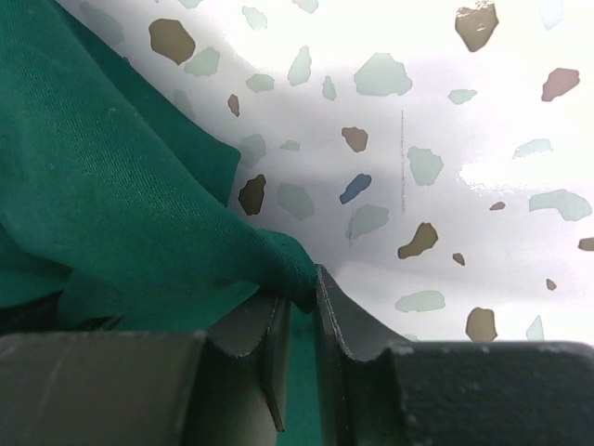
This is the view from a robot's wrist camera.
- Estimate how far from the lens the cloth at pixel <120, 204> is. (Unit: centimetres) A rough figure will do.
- The cloth at pixel <120, 204> sits about 13 centimetres away.
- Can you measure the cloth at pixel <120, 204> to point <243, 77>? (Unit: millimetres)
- 67 millimetres
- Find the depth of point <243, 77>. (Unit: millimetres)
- About 143 millimetres from the camera.
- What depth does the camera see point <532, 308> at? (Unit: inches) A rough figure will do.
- Maybe 6 inches.
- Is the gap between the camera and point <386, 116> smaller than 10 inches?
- Yes.
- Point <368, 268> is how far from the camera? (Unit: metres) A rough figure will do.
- 0.16 metres from the camera.
